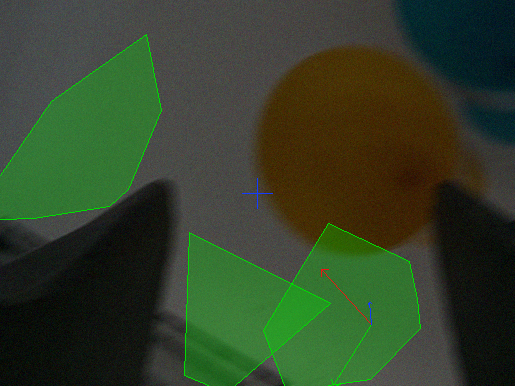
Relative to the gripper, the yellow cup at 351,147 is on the right.
